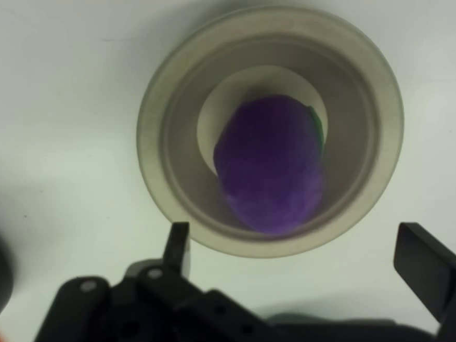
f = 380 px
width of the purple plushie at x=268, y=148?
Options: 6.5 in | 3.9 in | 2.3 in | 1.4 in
2.3 in
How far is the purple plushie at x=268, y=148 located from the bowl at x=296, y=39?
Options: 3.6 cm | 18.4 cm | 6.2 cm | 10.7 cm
6.2 cm
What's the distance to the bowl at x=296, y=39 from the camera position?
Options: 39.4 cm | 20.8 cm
20.8 cm
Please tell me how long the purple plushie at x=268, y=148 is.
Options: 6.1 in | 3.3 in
3.3 in
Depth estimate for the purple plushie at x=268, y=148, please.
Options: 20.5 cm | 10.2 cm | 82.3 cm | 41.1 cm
20.5 cm
